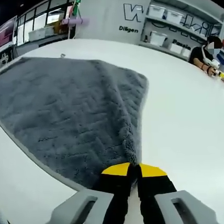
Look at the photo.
<question>Identify the one closer to the camera: the grey towel at <63, 113> or the surface at <142, 39>.</question>
<answer>the grey towel at <63, 113></answer>
<question>In this picture, how far from the camera is the surface at <126, 26>? A rough figure will do. Write numbers in words.</question>
<answer>seven feet</answer>
<question>Compare the depth of the surface at <64, 30> and the surface at <118, 49>; which is closer to the camera?</question>
<answer>the surface at <118, 49></answer>
<question>depth of the surface at <108, 31>
A rough figure will do. Write numbers in words.</question>
<answer>seven feet</answer>
<question>Which is nearer to us in this shot, the surface at <172, 79> or the surface at <92, 127>?</question>
<answer>the surface at <92, 127></answer>
